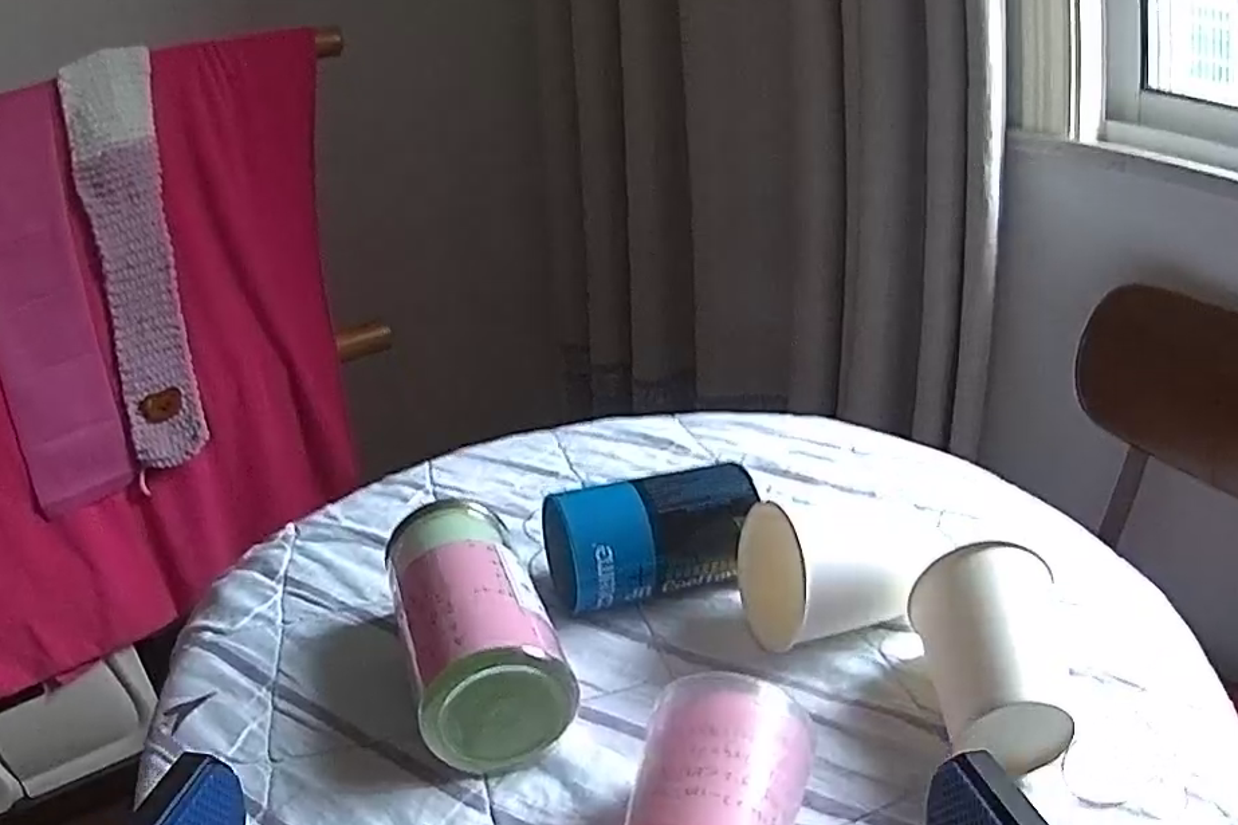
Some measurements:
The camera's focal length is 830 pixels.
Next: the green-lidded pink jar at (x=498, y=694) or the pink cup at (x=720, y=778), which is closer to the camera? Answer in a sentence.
The pink cup is nearer.
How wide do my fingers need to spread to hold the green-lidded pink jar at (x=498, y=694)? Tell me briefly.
About 61 mm across.
